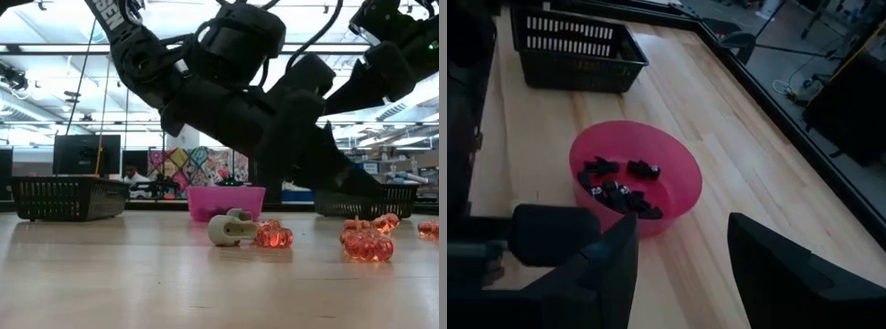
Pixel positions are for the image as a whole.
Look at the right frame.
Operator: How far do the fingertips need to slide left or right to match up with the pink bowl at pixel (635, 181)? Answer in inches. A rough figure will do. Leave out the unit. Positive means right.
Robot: -1
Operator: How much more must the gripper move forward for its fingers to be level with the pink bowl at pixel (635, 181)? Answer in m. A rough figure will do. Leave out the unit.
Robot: 0.20
